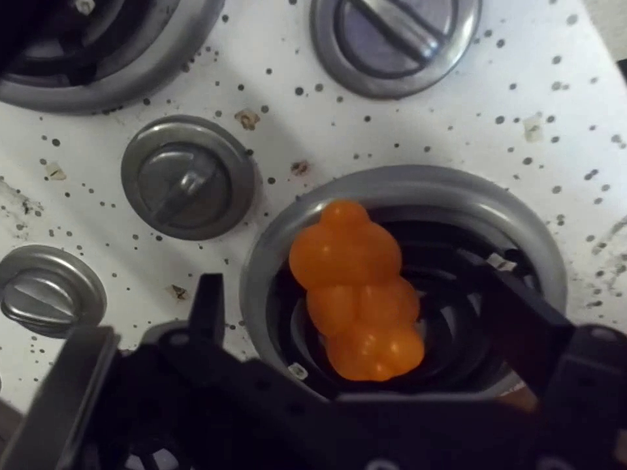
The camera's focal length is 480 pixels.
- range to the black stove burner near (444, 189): 18.3 centimetres.
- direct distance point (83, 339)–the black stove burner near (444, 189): 13.3 centimetres.
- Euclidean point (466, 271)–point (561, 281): 4.1 centimetres.
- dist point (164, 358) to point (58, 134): 12.6 centimetres.
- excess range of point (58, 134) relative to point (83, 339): 7.9 centimetres.
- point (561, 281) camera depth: 19.7 centimetres.
